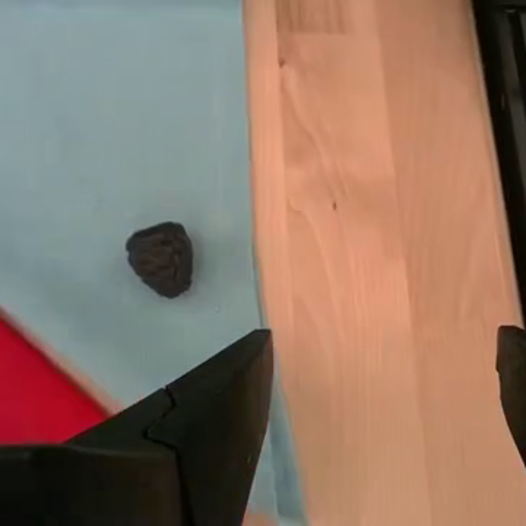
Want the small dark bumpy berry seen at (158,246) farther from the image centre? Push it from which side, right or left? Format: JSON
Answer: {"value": "right"}
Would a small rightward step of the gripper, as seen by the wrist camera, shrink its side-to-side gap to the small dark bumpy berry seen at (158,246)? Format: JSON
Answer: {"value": "no"}
